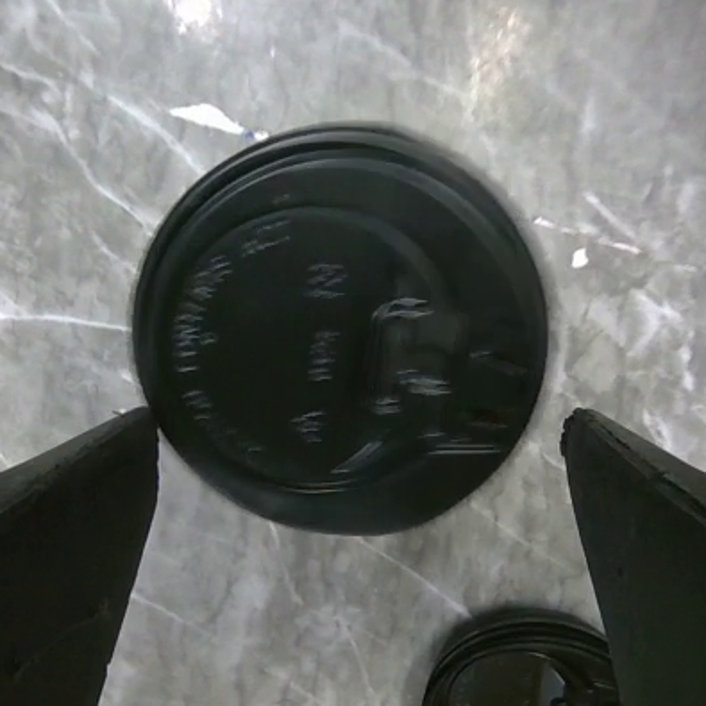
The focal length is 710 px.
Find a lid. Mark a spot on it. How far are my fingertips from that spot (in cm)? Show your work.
Where the fingertips would meet: at (359, 426), depth: about 14.9 cm
Lid: at (342, 331), depth: about 13.9 cm
Ahead = object depth - fingertip depth = 13.9 - 14.9 = -1.0 cm
Right of the fingertips: about -0.3 cm
Down from the fingertips: about -2.0 cm
Distance = sqrt(ahead^2 + right^2 + down^2) = sqrt((-1.0)^2 + (-0.3)^2 + (-2.0)^2) = 2.3 cm
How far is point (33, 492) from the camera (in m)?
0.10
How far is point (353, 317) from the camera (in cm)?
13.9
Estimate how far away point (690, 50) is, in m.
0.24
